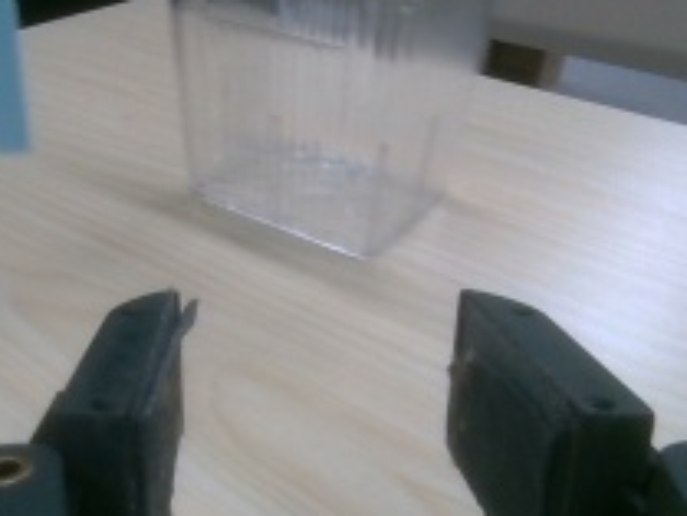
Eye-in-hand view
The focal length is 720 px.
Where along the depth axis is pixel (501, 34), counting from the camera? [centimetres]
187.2
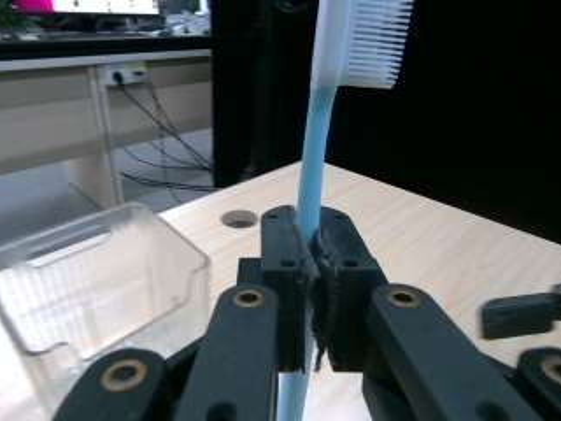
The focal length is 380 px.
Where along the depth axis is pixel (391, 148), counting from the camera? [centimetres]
117.8
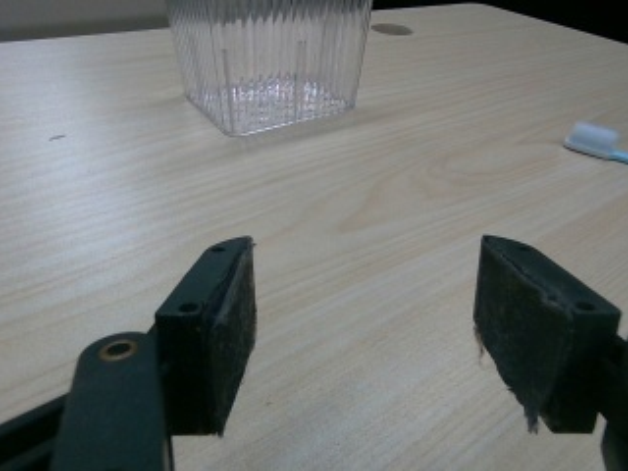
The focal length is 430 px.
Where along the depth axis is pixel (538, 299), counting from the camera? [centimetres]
7.5
